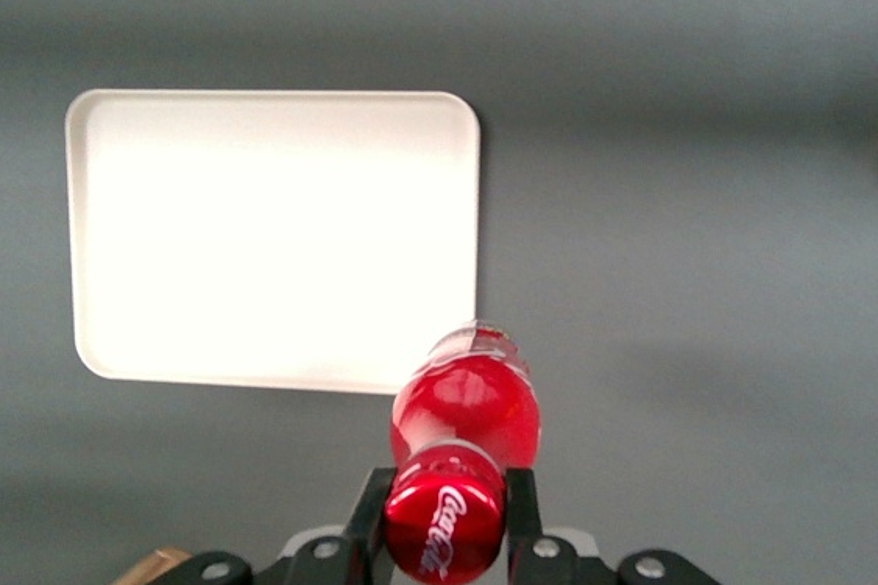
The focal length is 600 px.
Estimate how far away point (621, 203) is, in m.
0.52
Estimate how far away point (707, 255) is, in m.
0.52
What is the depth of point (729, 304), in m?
0.52
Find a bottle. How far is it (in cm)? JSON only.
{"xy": [465, 415], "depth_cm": 17.9}
